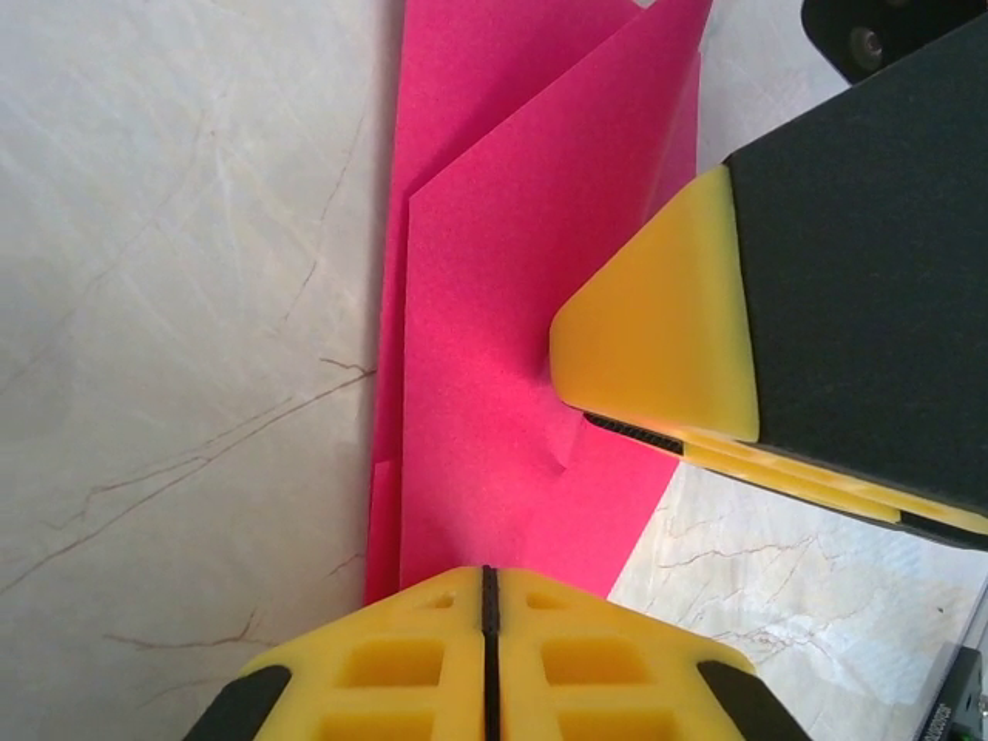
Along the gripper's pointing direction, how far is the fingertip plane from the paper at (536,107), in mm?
Measured along the approach axis, the fingertips are short of the paper at (536,107) by 49 millimeters.

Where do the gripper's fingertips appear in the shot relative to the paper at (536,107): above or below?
In the shot, the gripper's fingertips are below the paper at (536,107).

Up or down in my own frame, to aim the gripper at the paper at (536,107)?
For pointing at the paper at (536,107), the required vertical shift in the gripper's frame is up.

